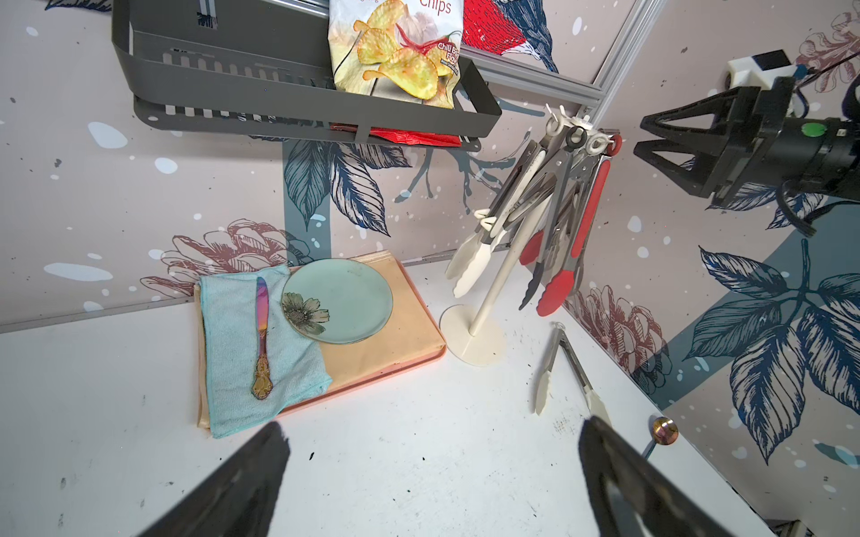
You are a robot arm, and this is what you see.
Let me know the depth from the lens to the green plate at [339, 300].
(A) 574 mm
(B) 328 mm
A
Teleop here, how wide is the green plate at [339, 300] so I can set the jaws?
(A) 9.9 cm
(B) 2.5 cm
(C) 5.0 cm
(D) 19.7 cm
D
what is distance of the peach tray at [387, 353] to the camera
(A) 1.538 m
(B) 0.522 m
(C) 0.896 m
B
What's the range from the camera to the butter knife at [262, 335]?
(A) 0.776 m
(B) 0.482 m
B
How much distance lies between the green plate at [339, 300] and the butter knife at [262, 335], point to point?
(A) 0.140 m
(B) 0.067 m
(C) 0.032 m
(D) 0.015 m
A
